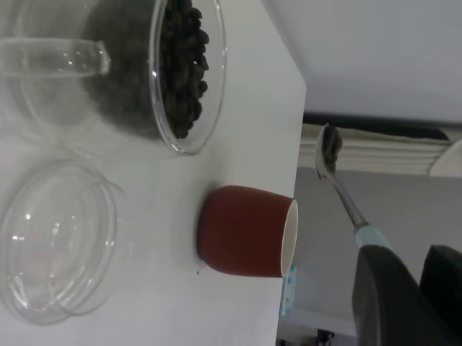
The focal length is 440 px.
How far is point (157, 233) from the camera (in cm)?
35.9
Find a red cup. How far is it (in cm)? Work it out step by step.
Location: (247, 226)
Endpoints: (240, 274), (254, 188)
Size in the image = √((254 - 240)² + (274 - 188)²) = 87 px
Physical size ≈ 8.7 cm
Depth = focal length · physical size / size in the image = 440 · 8.7 / 87 = 44.0 cm
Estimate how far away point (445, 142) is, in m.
1.30
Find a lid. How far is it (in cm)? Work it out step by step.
Location: (65, 251)
Endpoints: (64, 159), (64, 318)
Size in the image = 318 - 159 = 159 px
Physical size ≈ 9.4 cm
Depth = focal length · physical size / size in the image = 440 · 9.4 / 159 = 26.0 cm
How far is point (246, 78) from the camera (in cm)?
54.0
